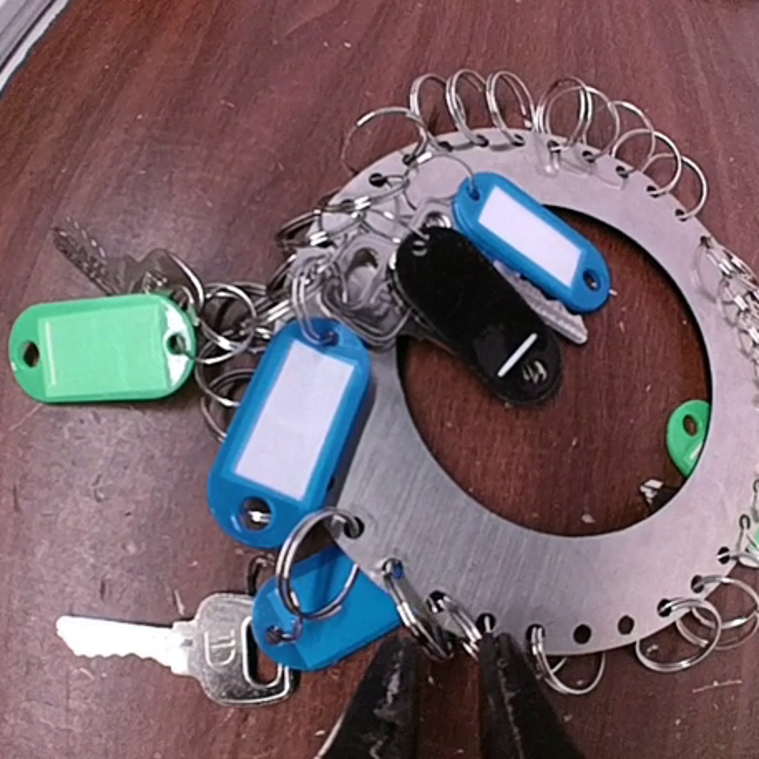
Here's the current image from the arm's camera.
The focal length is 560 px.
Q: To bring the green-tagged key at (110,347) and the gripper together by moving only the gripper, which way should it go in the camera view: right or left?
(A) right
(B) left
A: B
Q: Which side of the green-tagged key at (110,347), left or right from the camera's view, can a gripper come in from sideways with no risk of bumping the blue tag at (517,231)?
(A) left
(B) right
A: A
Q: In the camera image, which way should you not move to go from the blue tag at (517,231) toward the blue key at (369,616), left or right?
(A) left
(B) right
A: B
